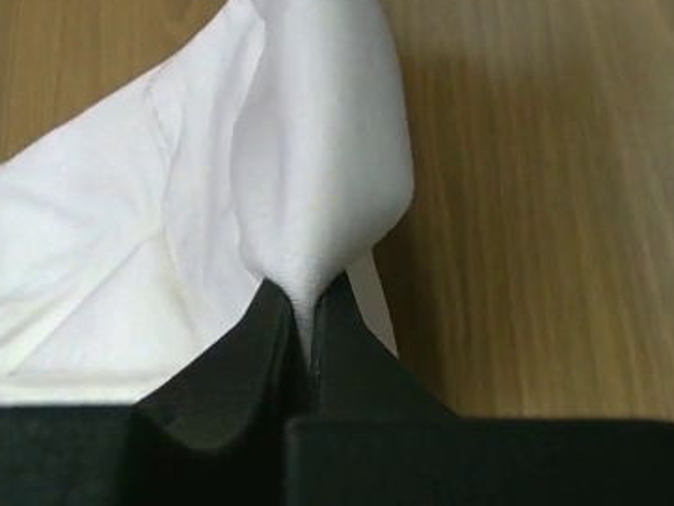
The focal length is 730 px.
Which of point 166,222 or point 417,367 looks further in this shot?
point 166,222

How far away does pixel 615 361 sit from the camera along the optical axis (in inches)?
10.57

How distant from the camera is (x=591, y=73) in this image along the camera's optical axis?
287mm

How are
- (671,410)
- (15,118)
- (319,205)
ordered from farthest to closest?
(15,118) > (671,410) > (319,205)

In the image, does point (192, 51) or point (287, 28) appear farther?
point (192, 51)

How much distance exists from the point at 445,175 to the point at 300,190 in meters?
0.189

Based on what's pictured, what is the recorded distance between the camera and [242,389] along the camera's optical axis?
0.086 meters

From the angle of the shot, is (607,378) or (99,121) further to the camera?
(99,121)

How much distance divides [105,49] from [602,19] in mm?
267

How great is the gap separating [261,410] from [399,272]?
0.231m

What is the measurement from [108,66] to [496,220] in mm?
238

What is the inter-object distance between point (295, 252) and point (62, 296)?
0.282 meters

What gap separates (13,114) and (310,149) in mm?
359

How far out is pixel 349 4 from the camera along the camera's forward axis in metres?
0.133

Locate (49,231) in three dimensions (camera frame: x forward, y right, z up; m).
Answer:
(0.389, -0.153, 0.012)

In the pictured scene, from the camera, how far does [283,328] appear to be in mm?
109

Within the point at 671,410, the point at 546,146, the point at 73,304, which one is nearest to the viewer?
the point at 671,410

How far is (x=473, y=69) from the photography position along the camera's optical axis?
309 mm

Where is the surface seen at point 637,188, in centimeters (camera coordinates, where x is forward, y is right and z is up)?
(27.4, 11.4, 2.4)

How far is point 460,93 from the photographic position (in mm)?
310

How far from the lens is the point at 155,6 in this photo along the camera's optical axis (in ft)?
1.293

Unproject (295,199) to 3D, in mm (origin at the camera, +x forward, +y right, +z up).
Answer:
(127, -7, 9)

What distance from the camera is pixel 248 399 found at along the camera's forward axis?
8.3 cm
